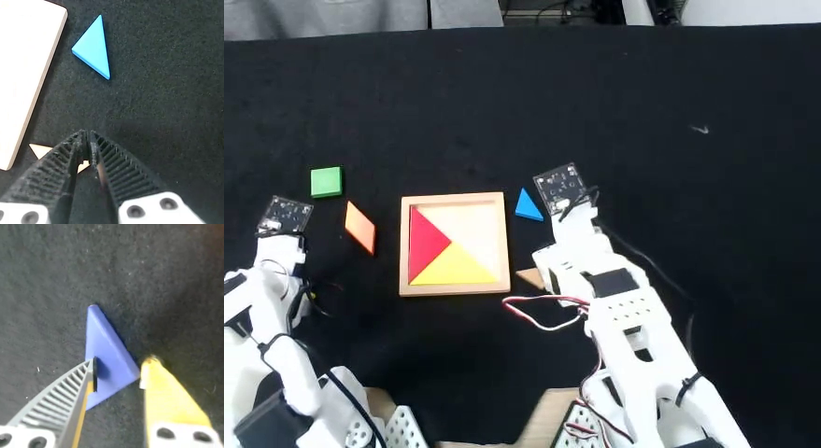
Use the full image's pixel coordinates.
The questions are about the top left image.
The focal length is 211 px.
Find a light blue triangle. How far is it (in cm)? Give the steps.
Pixel: (94, 46)
Edges: (72, 51), (106, 47)
Size in the image = sqrt((106 - 72)^2 + (51 - 47)^2) = 34 px
Actual size: about 2.4 cm
Depth = focal length * actual size / size in the image = 211 * 2.4 / 34 = 14.9 cm
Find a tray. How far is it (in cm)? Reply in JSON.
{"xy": [8, 69], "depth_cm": 14.9}
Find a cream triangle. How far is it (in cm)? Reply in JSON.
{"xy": [41, 151], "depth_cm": 14.5}
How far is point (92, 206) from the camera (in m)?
0.148
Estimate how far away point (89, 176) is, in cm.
15.0
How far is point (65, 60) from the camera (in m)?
0.158
